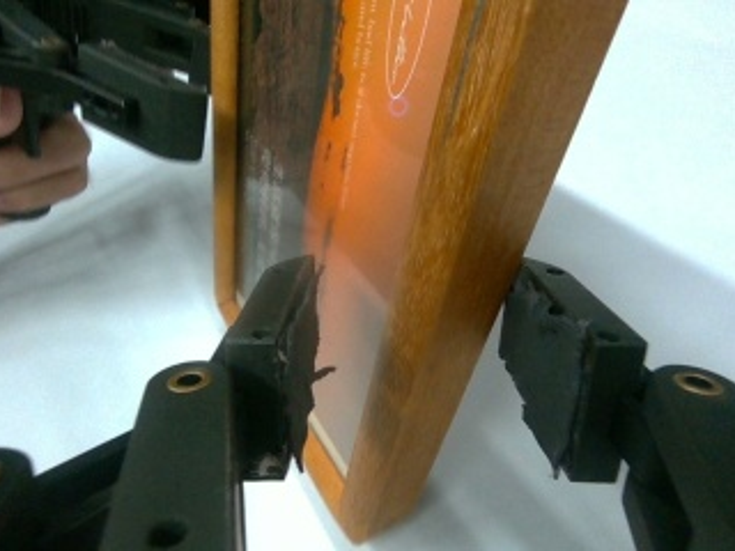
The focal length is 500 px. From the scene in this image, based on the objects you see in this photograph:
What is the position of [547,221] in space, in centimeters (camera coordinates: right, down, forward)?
(7.9, -2.4, 22.0)

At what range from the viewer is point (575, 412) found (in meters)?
0.073

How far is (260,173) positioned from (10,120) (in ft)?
0.344

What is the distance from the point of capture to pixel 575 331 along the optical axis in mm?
73

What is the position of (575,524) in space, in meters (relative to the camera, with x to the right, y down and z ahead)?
(0.061, 0.074, 0.147)

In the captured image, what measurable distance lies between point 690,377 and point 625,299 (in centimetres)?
13.1

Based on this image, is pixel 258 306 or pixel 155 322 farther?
pixel 155 322

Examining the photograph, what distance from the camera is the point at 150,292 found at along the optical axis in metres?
0.251

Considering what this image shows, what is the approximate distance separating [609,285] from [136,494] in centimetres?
18.5

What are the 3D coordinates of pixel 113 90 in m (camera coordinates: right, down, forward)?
(-0.077, -0.056, 0.150)

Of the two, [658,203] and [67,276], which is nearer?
[658,203]

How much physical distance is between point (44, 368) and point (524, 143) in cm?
24.9

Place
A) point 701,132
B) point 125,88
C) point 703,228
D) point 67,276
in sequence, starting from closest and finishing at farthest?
point 125,88 < point 703,228 < point 701,132 < point 67,276

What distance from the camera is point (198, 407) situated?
6.3 centimetres

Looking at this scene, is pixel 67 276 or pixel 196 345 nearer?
pixel 196 345

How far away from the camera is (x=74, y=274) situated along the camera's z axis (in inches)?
10.79

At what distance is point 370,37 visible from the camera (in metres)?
0.088

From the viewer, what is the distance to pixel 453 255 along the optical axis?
7.7 cm

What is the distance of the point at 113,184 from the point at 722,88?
0.349 meters

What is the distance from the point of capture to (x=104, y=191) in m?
0.318

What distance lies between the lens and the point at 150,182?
31.4 centimetres

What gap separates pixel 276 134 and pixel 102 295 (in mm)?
174

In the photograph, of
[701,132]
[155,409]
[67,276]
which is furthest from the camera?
[67,276]
